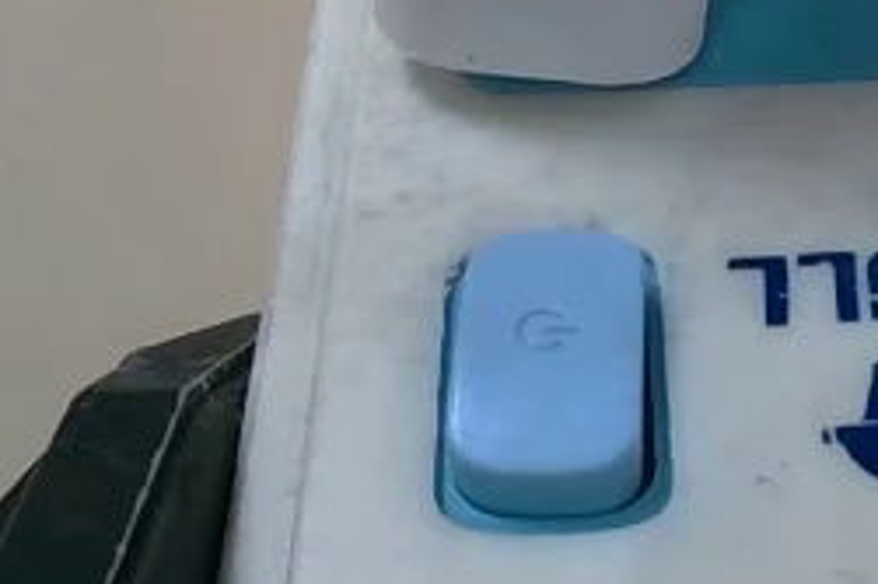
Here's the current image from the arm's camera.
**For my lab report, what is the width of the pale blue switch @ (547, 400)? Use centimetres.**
1.1 centimetres

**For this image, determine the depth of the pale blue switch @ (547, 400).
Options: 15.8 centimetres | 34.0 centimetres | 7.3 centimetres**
7.3 centimetres

